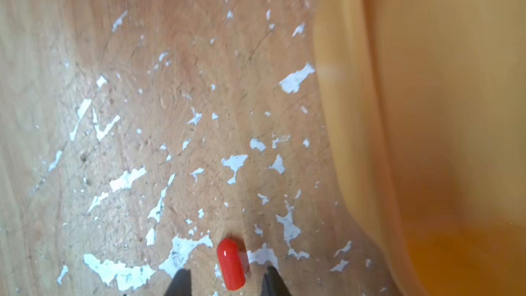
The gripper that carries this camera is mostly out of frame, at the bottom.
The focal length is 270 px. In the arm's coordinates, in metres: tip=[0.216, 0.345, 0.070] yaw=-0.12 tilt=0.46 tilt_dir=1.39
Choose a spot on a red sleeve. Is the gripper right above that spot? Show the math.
Red sleeve: pixel (230, 263)
Going straight down, the gripper lands at: (225, 225)
Offset right in the picture ≈ 0.003 m
Offset up in the picture ≈ -0.017 m
Picture right, in the arm's axes = (cos(yaw), sin(yaw)) = (cos(-0.12), sin(-0.12)) = (0.993, -0.120)
Picture up, in the arm's axes = (-sin(yaw), cos(yaw)) = (0.120, 0.993)
Move = offset right * picture right + offset up * picture up = 0.003 * (0.993, -0.120) + (-0.017) * (0.120, 0.993) = (0.001, -0.017) m
Goal = tip + move = (0.216, 0.345) + (0.001, -0.017) = (0.217, 0.328) m
Length of the move = sqrt(0.001^2 + (-0.017)^2) = 0.017 m
Lined up (within 0.02 m)? 0.017 < 0.02, so yes
